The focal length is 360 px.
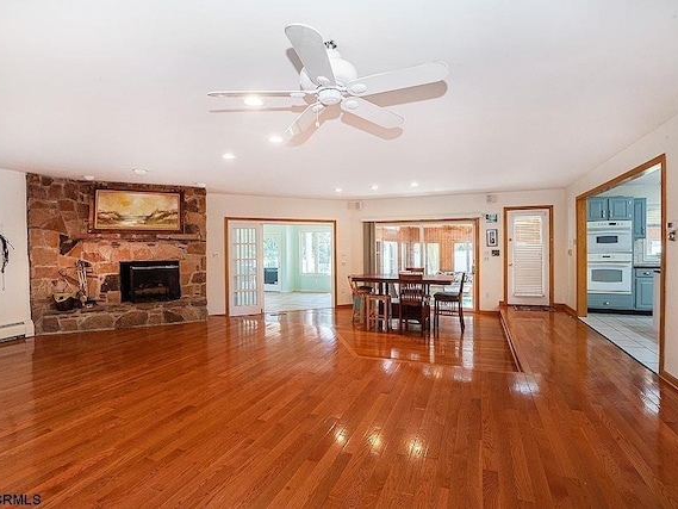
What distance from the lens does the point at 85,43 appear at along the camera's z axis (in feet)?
6.61

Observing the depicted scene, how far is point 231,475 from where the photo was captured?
6.95ft

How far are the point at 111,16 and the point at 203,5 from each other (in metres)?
0.48

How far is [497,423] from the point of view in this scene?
2609 mm

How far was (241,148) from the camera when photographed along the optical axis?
4160 millimetres

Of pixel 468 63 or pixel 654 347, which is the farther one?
pixel 654 347

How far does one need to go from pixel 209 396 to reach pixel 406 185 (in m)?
4.76

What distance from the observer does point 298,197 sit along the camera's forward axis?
26.0 ft

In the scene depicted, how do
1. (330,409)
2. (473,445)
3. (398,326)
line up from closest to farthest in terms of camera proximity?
(473,445) → (330,409) → (398,326)

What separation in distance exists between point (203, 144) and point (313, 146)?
122cm

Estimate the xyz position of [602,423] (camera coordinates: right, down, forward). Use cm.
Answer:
(192, 123, 254)

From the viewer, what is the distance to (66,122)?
10.8ft

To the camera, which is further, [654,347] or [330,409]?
[654,347]

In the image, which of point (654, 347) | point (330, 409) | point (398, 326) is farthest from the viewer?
point (398, 326)

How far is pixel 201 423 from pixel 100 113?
2.68 m

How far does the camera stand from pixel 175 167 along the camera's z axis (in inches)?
202

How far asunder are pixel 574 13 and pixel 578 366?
3373 mm

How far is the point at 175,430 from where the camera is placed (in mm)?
2656

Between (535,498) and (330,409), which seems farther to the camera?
(330,409)

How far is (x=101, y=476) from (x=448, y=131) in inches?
149

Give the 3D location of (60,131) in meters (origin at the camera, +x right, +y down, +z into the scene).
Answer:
(-2.71, -1.20, 3.55)

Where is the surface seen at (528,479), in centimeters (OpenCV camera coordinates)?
(107, 127, 198)

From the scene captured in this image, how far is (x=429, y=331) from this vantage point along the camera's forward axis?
5771 mm
